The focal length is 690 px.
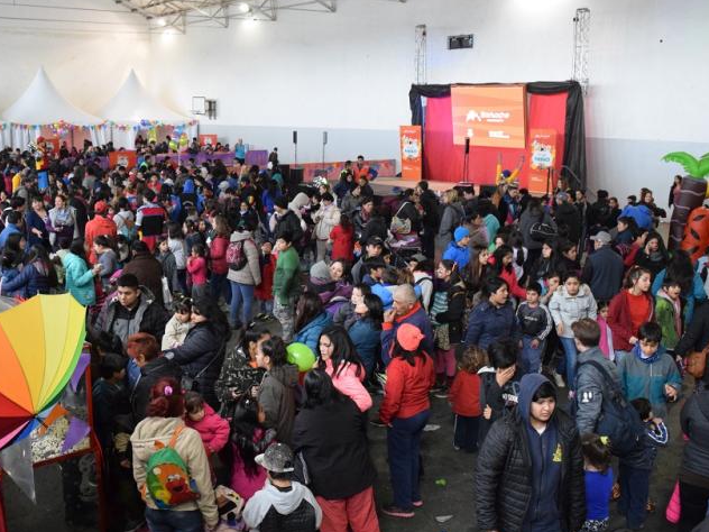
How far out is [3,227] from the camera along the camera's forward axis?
853 cm

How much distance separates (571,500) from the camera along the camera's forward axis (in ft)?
10.7

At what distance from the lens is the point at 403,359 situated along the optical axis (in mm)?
4184

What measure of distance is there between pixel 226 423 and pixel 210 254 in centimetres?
412

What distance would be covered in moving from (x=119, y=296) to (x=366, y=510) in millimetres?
2552

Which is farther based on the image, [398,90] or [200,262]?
[398,90]

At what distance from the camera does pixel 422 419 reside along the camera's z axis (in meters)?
4.29

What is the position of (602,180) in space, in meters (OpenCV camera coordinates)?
(5.95, -2.06, 16.72)

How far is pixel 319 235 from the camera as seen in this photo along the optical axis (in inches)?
366

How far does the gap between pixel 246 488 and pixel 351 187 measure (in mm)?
8757

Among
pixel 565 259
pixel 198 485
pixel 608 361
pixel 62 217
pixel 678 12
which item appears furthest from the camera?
pixel 678 12

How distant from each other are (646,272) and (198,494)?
13.1ft

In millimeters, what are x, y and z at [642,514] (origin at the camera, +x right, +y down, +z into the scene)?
(1818, 1572, 4426)

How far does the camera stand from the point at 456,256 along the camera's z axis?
7.00 m

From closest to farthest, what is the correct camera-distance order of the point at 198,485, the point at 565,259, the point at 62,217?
the point at 198,485 < the point at 565,259 < the point at 62,217

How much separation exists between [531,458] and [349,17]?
67.5ft

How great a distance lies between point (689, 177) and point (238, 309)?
7.43 m

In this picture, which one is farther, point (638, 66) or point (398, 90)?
point (398, 90)

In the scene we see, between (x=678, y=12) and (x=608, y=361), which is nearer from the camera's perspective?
(x=608, y=361)

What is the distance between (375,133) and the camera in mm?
21500

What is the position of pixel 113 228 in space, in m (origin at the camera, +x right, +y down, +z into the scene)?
(-2.83, -0.44, 7.95)

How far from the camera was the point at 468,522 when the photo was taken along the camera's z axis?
456 cm

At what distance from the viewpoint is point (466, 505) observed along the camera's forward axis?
4756mm
